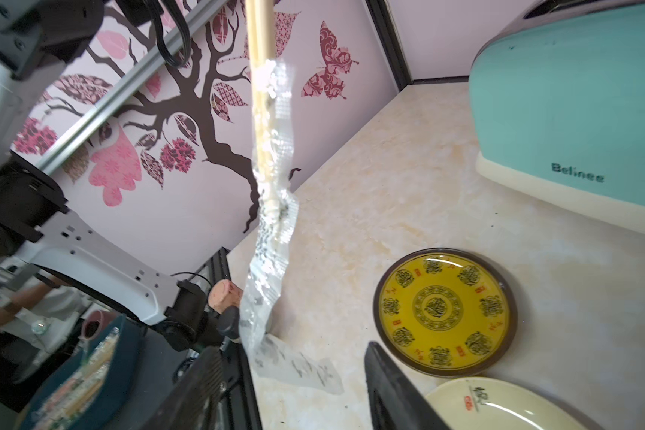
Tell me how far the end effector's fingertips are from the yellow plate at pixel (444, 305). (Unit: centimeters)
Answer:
28.8 centimeters.
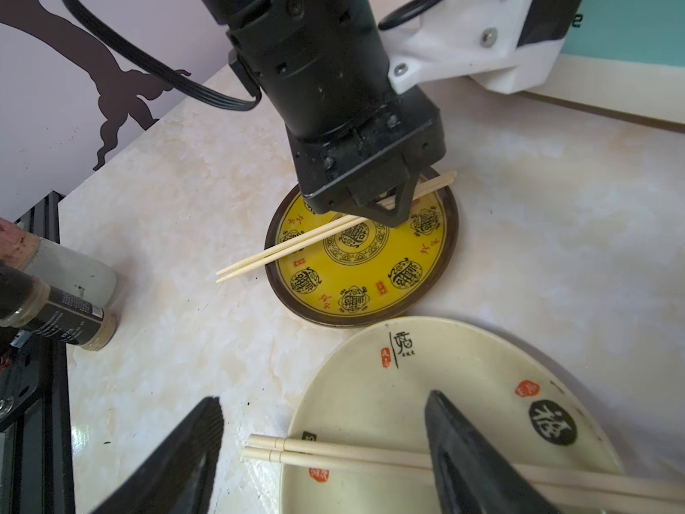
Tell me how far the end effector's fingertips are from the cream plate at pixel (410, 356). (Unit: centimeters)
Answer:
9.3 centimeters.
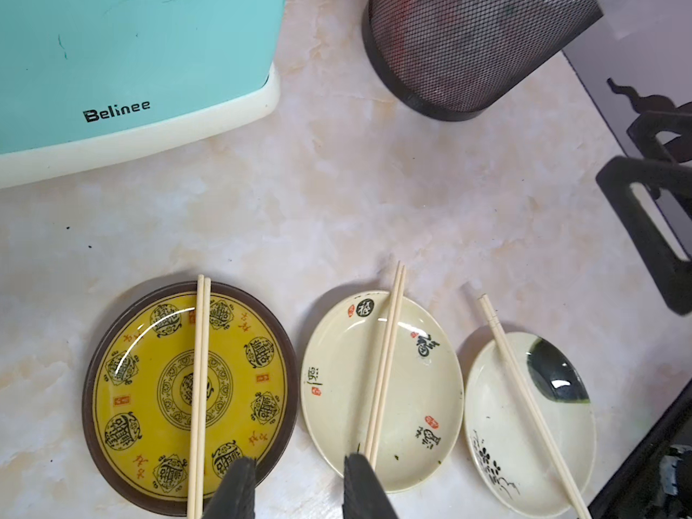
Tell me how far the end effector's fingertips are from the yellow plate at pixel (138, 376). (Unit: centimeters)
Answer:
20.6 centimeters.
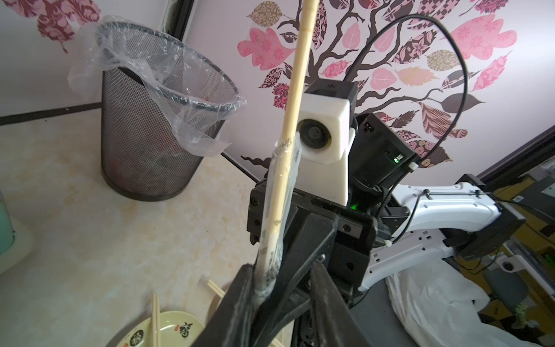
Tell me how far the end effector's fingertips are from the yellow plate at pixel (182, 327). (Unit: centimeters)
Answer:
34.4 centimeters.
